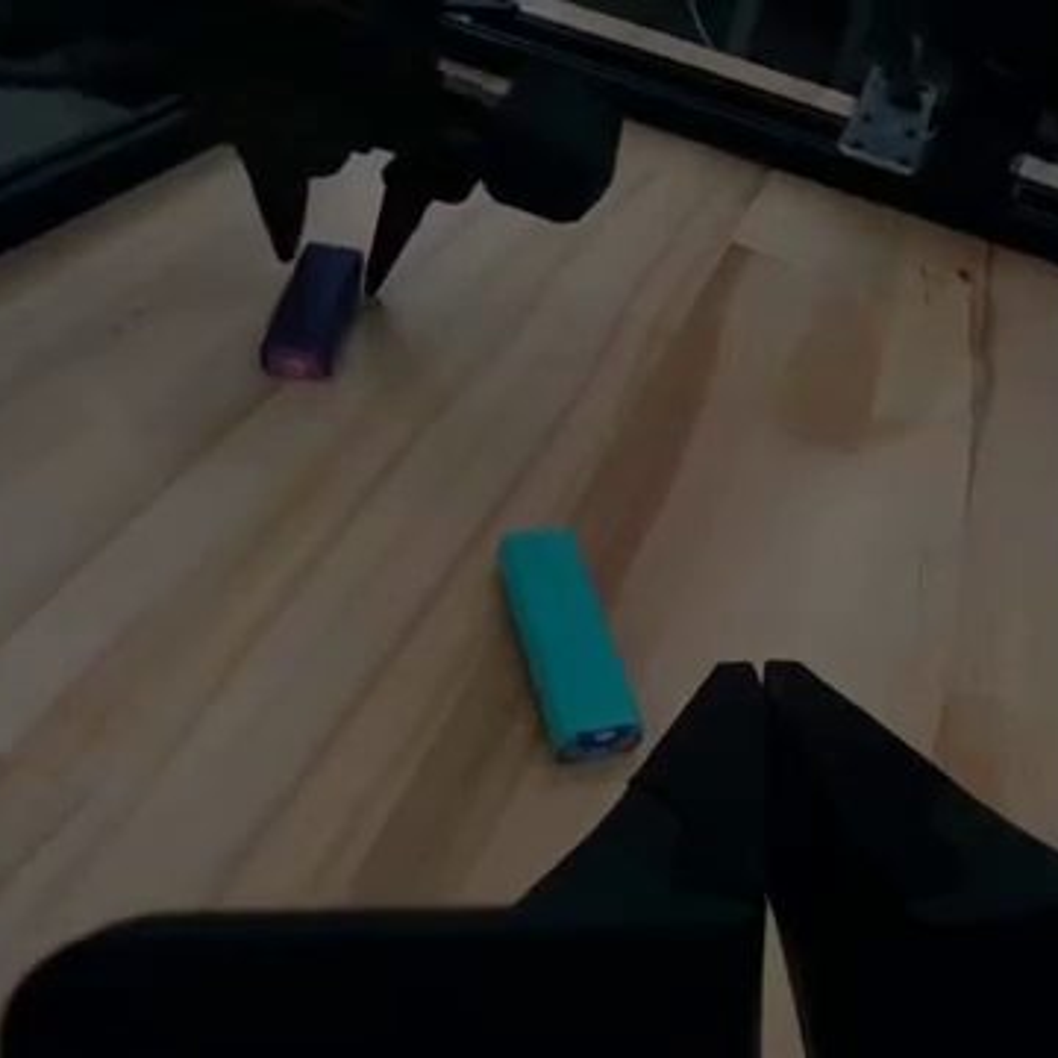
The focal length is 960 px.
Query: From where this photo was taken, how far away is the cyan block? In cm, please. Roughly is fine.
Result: 27 centimeters.
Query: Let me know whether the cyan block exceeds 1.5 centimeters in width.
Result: Yes.
